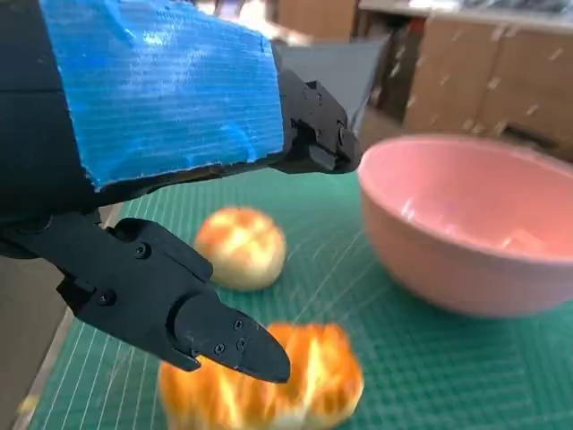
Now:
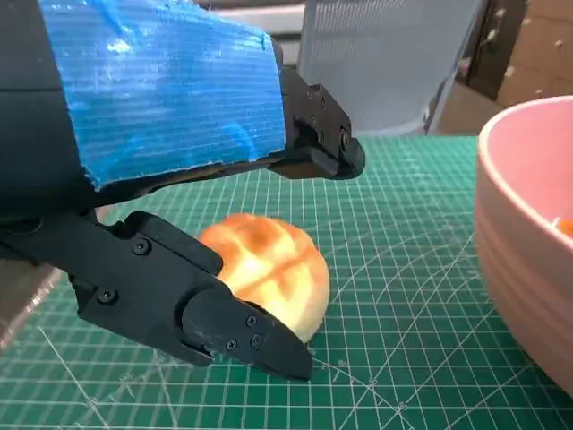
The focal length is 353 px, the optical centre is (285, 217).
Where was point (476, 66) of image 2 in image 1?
[386, 94]
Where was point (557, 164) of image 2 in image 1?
[409, 177]
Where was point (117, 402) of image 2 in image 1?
hidden
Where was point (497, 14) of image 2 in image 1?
[399, 52]
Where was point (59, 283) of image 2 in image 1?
hidden
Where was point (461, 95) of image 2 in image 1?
[374, 118]
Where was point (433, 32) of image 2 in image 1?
[346, 72]
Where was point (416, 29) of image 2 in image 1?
[333, 69]
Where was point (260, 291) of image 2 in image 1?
[247, 249]
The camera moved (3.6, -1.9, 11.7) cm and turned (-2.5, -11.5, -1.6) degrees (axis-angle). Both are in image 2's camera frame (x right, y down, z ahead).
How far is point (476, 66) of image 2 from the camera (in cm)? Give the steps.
Same point in image 1: (386, 94)
Lens distortion: small
Without the rotation = (386, 94) rotated by (2.5, 11.5, 1.6) degrees = (475, 69)
Shift in y = 69 − 66 = 3 px, too small to triangulate
Depth ≈ 246.1 cm
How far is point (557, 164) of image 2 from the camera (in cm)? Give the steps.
Same point in image 1: (409, 177)
Lens distortion: small
Without the rotation = (409, 177) rotated by (2.5, 11.5, 1.6) degrees = (498, 161)
Shift in x = 498 − 557 = -59 px
Pixels from centre = 498 − 285 = 213 px
Depth = (focal length × move right − pixels from centre × move ahead) ÷ shift = (353 × 3.6 − 213 × 11.7) ÷ (-59) = (1270.8 − 2492.1) ÷ (-59) = -1221.3 ÷ (-59) = 20.7 cm
